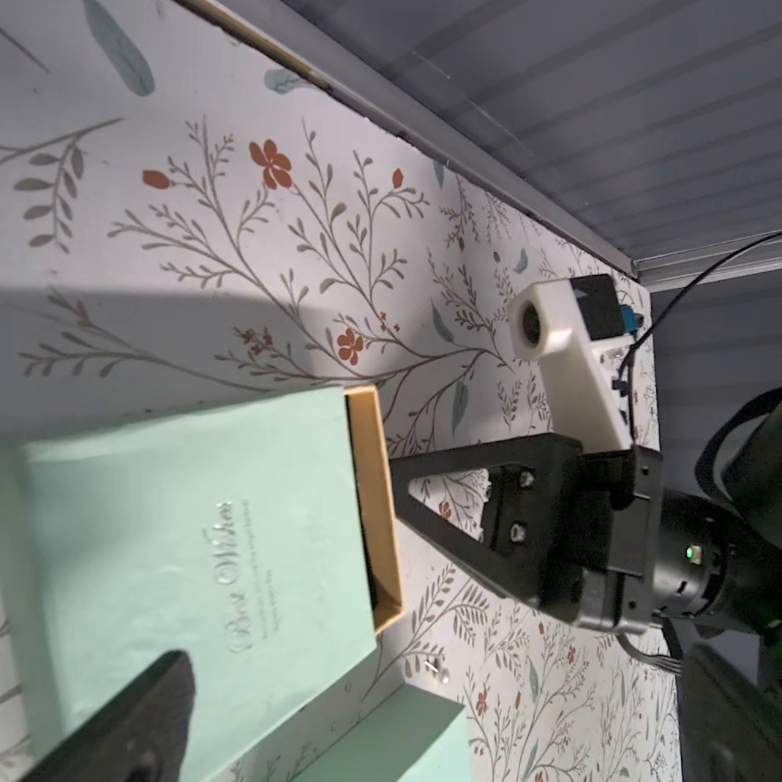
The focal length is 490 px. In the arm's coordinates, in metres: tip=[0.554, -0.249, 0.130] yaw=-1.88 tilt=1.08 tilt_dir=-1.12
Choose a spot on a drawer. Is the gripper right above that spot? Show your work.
Drawer: at (377, 502)
Where the gripper would land: (228, 619)
Offset right in the picture ~ 0.059 m
Offset up in the picture ~ 0.028 m
Picture right, in the arm's axes = (cos(yaw), sin(yaw)) = (cos(-1.88), sin(-1.88)) = (-0.304, -0.953)
Picture up, in the arm's axes = (-sin(yaw), cos(yaw)) = (0.953, -0.304)
Move = offset right * picture right + offset up * picture up = 0.059 * (-0.304, -0.953) + 0.028 * (0.953, -0.304) = (0.009, -0.065) m
New position = tip + move = (0.554, -0.249) + (0.009, -0.065) = (0.563, -0.314) m
Length of the move = sqrt(0.009**2 + (-0.065)**2) = 0.066 m
Lined up (within 0.02 m)? 0.066 >= 0.02, so no
